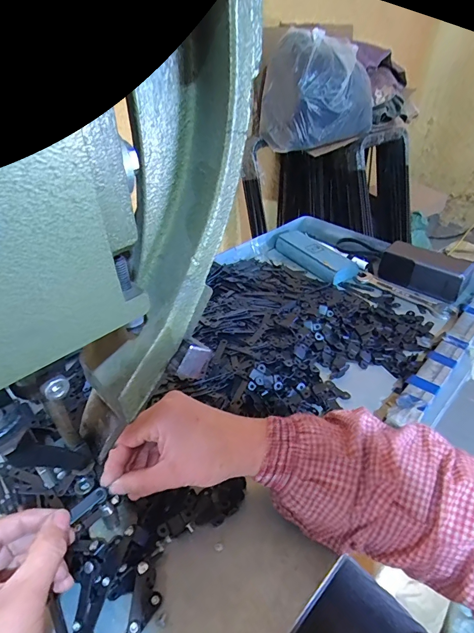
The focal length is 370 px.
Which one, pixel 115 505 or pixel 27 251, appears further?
pixel 115 505

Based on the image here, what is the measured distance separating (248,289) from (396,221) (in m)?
1.390

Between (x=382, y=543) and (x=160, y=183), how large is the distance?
0.302 metres

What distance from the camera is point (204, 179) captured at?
196mm

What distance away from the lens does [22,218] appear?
0.133m

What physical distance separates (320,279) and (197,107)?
1.588 ft

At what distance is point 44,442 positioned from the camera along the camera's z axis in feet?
0.782

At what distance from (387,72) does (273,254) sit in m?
1.127

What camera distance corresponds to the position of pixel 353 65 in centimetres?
116.3

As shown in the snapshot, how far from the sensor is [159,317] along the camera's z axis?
207 mm

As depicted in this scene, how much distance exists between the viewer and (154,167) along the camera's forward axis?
193 millimetres

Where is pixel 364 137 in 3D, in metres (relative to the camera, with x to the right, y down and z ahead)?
(0.469, -0.654, 1.391)

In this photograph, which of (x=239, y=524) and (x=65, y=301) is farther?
(x=239, y=524)

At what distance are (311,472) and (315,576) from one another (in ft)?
0.296

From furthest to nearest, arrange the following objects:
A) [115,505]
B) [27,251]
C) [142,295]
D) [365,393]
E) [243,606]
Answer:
1. [365,393]
2. [115,505]
3. [243,606]
4. [142,295]
5. [27,251]

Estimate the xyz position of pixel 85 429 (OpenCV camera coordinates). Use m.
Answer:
(-0.105, 0.079, 0.260)

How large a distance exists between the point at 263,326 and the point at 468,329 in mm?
274

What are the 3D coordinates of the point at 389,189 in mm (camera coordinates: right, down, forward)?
(681, -564, 1687)

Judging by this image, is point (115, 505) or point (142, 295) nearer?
point (142, 295)

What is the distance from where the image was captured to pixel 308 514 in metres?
0.291

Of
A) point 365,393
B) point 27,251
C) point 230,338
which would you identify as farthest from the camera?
point 230,338

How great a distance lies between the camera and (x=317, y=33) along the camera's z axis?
120.8 centimetres

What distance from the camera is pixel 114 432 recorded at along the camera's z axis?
245 millimetres
